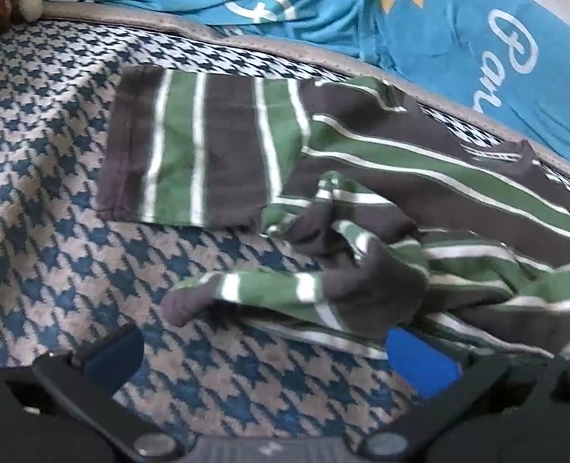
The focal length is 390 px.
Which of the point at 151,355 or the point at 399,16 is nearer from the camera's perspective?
the point at 151,355

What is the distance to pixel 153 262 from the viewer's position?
0.199m

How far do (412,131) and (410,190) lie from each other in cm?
7.3

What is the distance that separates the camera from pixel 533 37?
34.8cm

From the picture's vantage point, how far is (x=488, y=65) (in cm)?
37.3

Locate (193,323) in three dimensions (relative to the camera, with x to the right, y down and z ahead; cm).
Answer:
(-4.5, 4.5, 18.6)

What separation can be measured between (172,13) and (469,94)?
344 mm

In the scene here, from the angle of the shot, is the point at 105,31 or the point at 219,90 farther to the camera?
the point at 105,31

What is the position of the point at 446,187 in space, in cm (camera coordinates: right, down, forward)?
(12.6, -3.4, 28.7)

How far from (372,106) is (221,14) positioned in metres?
0.193

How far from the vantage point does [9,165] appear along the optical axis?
7.89 inches

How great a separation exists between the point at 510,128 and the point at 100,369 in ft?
1.538

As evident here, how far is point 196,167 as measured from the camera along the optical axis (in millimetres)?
241

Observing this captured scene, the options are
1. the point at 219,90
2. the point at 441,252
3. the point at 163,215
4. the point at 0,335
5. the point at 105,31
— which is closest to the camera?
the point at 0,335

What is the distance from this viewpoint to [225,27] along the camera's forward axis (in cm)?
37.4

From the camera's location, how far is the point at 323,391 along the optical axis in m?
0.181

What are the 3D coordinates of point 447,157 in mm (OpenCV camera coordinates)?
(138, -63, 308)

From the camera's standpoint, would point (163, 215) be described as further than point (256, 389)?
Yes

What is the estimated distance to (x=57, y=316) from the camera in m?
0.164

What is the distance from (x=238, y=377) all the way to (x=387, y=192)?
161 mm

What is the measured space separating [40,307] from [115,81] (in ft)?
0.640

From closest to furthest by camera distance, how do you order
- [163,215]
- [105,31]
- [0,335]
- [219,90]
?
[0,335] → [163,215] → [219,90] → [105,31]

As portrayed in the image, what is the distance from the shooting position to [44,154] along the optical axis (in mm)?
211
